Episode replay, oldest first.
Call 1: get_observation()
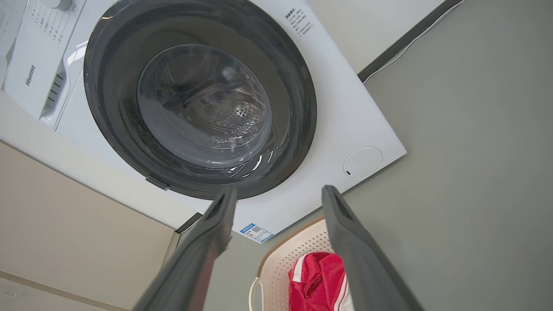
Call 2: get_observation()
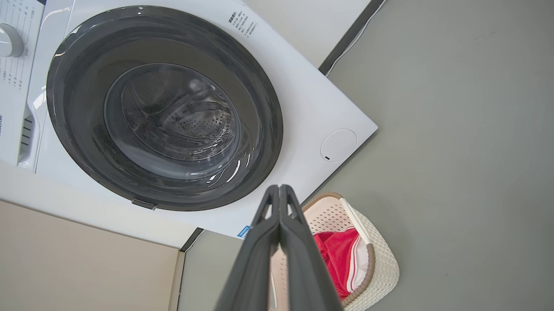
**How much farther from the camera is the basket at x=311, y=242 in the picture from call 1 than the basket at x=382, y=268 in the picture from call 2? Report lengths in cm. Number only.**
19.1

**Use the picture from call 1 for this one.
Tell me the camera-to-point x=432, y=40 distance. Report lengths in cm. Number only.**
87.8

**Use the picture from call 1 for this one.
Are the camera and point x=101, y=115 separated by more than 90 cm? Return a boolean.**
False

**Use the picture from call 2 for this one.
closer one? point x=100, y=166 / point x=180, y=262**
point x=100, y=166

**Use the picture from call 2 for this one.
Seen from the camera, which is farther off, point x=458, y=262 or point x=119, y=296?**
point x=119, y=296

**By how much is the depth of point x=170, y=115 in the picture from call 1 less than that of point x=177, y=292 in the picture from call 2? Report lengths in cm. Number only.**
99.5

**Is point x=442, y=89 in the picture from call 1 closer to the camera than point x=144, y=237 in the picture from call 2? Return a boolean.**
True

